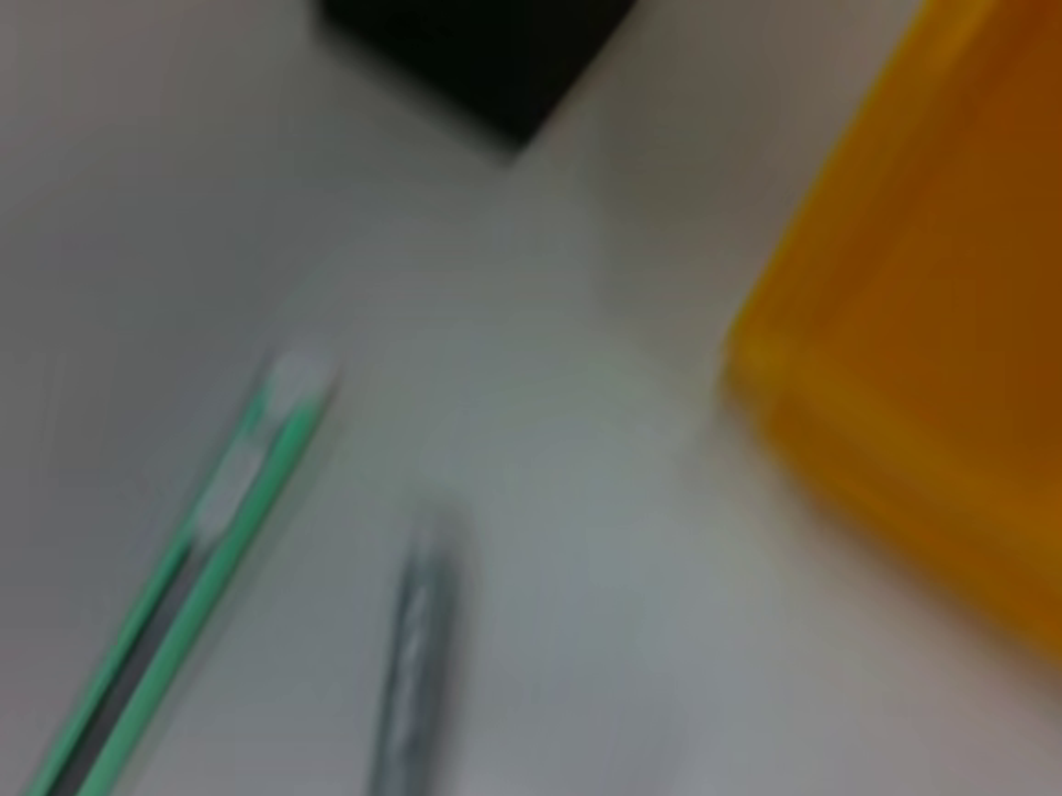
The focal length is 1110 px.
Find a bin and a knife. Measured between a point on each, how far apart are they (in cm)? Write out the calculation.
Bin: pixel (993, 366), depth: about 28.9 cm
Knife: pixel (175, 633), depth: about 26.4 cm
Offset in the image plane: about 21.1 cm
Depth offset = 28.9 - 26.4 = 2.5 cm
Straight-line distance = sqrt(offset in the image plane^2 + depth offset^2) = sqrt(21.1^2 + 2.5^2) = 21.2 cm
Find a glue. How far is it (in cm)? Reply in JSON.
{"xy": [408, 717], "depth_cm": 26.3}
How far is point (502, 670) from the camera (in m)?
0.266
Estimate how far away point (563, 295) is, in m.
0.295
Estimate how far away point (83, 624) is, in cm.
26.4
